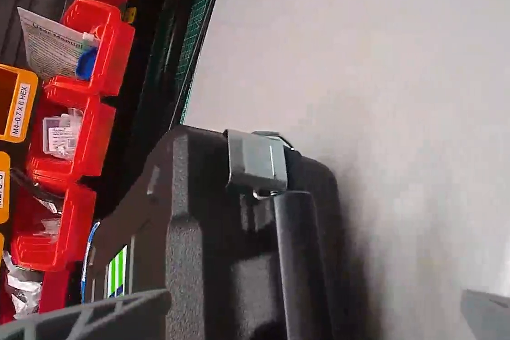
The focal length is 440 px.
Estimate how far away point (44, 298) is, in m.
0.49
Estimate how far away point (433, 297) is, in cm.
22.0
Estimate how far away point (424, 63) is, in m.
0.25
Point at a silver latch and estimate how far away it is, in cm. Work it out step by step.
Position in the image: (254, 155)
Endpoints: (229, 161), (286, 165)
Apparent size = √((286 − 229)² + (165 − 161)²) = 57 px
Physical size ≈ 3.1 cm
Depth = focal length × physical size / apparent size = 440 × 3.1 / 57 = 23.9 cm
